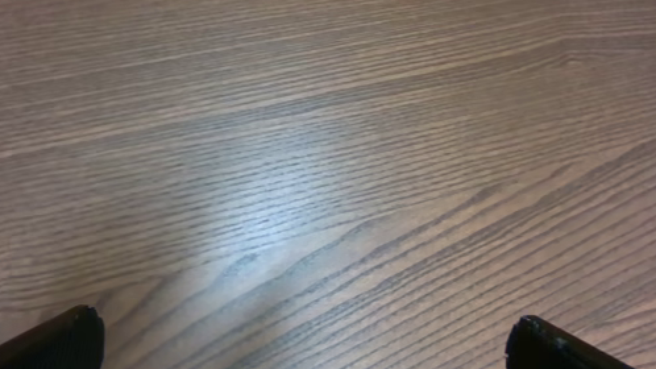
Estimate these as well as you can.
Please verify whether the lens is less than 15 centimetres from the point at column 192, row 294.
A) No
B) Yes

A

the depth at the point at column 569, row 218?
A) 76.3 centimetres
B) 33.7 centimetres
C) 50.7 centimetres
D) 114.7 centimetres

B

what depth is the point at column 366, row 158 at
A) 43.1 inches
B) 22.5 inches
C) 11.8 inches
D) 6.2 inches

C

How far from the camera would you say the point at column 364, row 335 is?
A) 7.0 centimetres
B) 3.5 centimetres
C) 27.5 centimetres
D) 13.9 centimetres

C

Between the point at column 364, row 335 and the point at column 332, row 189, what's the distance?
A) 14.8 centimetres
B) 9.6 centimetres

B

